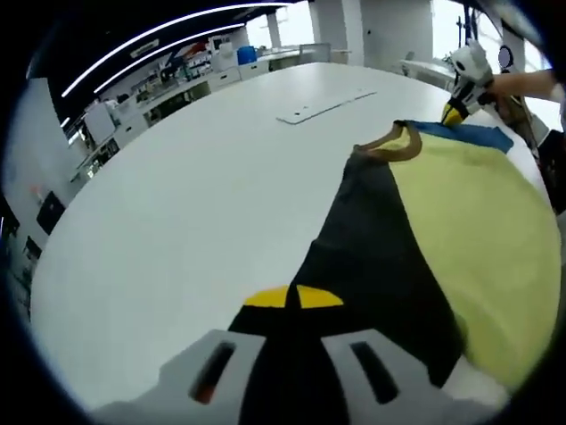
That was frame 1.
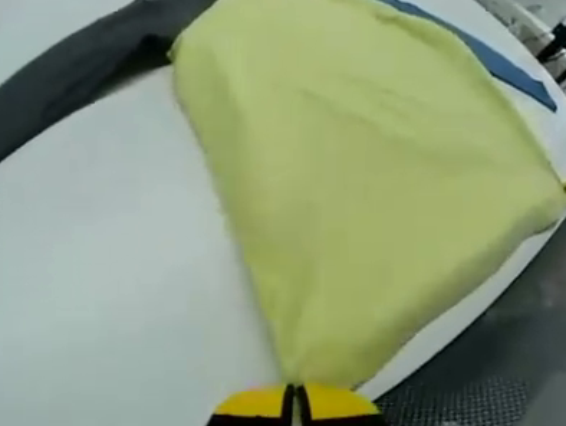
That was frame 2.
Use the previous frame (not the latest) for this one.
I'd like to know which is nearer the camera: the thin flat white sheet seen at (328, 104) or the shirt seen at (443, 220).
the shirt
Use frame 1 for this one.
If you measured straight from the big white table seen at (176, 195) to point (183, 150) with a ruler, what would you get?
around 5.5 in
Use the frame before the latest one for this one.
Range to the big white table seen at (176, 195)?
around 9.0 in
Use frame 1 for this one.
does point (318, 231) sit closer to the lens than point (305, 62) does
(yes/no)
yes
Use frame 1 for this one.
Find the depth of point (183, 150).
around 12.5 in
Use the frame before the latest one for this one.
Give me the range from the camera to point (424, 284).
around 4.0 in
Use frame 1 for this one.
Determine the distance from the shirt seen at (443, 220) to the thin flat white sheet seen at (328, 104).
around 12.3 in
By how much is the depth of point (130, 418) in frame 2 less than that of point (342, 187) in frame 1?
2.9 in
